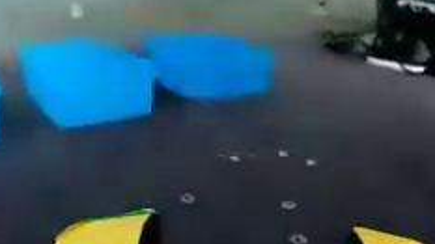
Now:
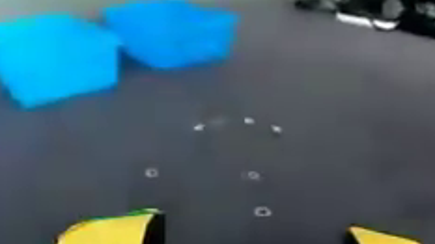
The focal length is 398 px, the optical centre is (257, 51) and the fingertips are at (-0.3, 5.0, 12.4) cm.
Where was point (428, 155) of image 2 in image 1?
out of view
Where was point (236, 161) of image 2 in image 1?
[271, 190]
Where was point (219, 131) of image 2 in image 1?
[254, 162]
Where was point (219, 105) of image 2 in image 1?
[253, 137]
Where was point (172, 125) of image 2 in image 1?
[208, 155]
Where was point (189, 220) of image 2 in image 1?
[222, 243]
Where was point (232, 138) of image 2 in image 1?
[267, 169]
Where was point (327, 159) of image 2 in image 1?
[361, 192]
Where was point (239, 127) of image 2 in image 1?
[274, 159]
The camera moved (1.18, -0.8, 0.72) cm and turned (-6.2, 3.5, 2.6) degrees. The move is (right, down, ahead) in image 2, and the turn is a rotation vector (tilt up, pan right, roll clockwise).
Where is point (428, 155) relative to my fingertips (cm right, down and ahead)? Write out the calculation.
In image 1: out of view, so can't triangulate
Depth by eye ≈ 30.1 cm
Right of the camera ≈ 14.3 cm
Down from the camera ≈ 8.7 cm
Offset = (right, down, depth) − fingertips = (14.3, 8.7, 30.1) − (-0.3, 5.0, 12.4) = (14.6, 3.7, 17.7) cm
Would closing now pinch that exact spot? no
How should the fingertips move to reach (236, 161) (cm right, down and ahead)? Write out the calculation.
In image 1: (271, 190)
Lens distortion: too large to triangulate
Depth by eye ≈ 28.8 cm
Right of the camera ≈ -1.6 cm
Down from the camera ≈ 8.2 cm
Offset = (right, down, depth) − fingertips = (-1.6, 8.2, 28.8) − (-0.3, 5.0, 12.4) = (-1.3, 3.2, 16.4) cm
Would closing now pinch that exact spot? no
